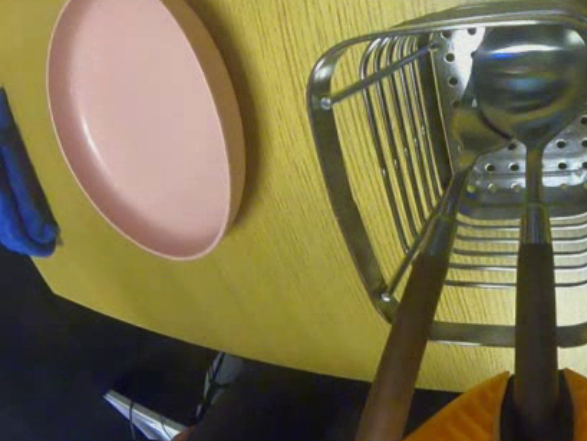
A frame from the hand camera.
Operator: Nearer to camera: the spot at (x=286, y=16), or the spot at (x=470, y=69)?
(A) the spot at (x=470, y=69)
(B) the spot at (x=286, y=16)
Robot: (A) the spot at (x=470, y=69)
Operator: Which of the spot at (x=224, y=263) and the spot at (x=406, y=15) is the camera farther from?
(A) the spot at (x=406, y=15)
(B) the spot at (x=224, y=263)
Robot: (B) the spot at (x=224, y=263)
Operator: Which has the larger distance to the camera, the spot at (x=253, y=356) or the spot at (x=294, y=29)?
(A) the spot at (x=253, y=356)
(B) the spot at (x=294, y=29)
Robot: (A) the spot at (x=253, y=356)
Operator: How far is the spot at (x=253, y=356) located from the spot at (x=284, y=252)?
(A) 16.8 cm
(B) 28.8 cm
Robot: (A) 16.8 cm
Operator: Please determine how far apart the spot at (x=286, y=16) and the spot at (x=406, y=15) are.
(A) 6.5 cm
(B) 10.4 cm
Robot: (A) 6.5 cm
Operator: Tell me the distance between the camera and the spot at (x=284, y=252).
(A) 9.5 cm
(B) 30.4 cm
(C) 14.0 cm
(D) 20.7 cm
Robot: (B) 30.4 cm
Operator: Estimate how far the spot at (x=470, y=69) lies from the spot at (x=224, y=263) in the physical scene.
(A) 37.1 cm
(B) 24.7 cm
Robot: (B) 24.7 cm
